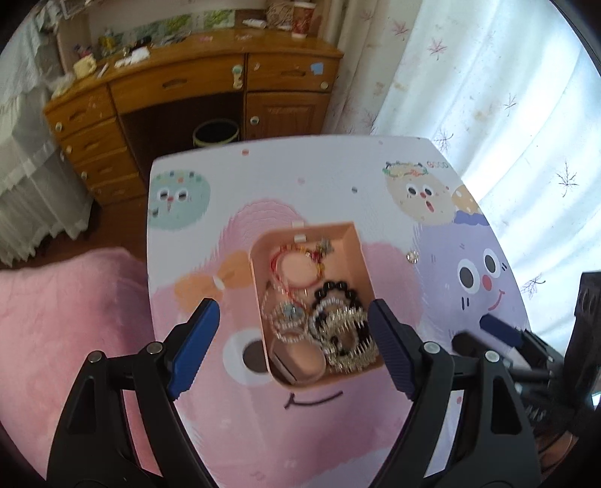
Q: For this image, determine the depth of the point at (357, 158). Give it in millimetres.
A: Approx. 414 mm
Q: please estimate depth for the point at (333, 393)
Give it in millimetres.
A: Approx. 219 mm
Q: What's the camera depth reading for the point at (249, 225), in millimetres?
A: Approx. 312 mm
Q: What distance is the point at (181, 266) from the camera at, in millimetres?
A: Approx. 269 mm
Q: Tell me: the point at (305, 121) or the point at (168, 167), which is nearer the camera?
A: The point at (168, 167)
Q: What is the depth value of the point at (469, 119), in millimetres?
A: Approx. 365 mm
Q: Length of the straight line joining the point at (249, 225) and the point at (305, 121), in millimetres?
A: Approx. 749 mm
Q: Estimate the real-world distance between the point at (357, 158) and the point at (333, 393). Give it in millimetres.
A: Approx. 392 mm
